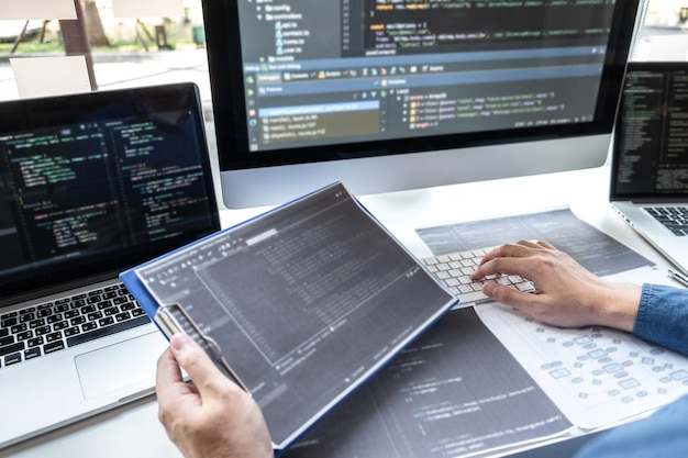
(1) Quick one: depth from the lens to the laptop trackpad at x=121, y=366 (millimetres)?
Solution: About 800 mm
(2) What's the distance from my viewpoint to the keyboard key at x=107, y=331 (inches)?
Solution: About 33.0 in
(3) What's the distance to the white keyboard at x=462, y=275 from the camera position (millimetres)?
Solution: About 939 mm
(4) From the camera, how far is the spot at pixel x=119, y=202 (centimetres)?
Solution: About 90.5 cm
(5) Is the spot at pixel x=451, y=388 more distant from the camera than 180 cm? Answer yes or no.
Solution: No
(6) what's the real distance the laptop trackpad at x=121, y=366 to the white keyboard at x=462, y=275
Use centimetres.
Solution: About 40.9 cm
